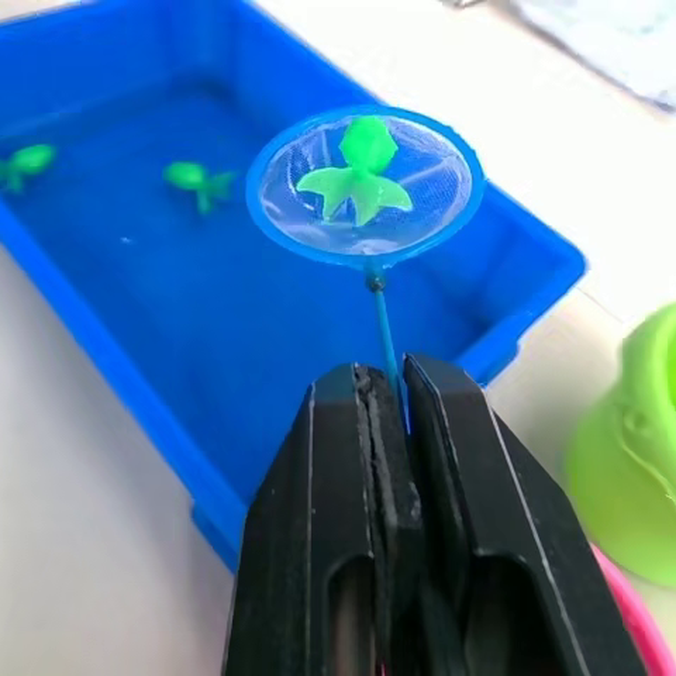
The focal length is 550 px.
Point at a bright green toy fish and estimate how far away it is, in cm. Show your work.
Location: (369, 148)
Endpoints: (298, 191), (389, 163)
Apparent size = sqrt((389 - 298)**2 + (191 - 163)**2) = 95 px
Physical size ~ 3.1 cm
Distance from the camera = focal length * physical size / apparent size = 550 * 3.1 / 95 = 17.9 cm
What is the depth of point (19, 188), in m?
0.299
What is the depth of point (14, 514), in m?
0.231
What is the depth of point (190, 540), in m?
0.235
